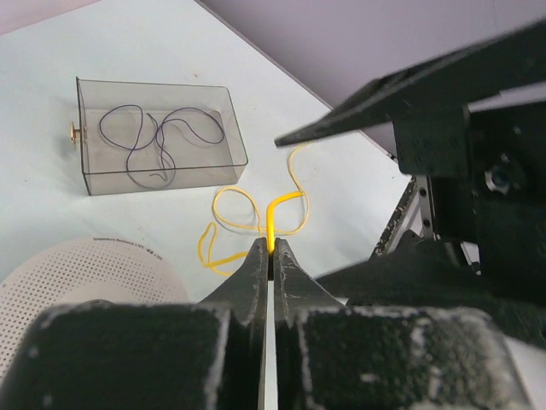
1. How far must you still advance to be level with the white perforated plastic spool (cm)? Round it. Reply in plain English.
Estimated 10 centimetres.
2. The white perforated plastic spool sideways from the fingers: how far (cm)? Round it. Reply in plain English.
About 18 centimetres left.
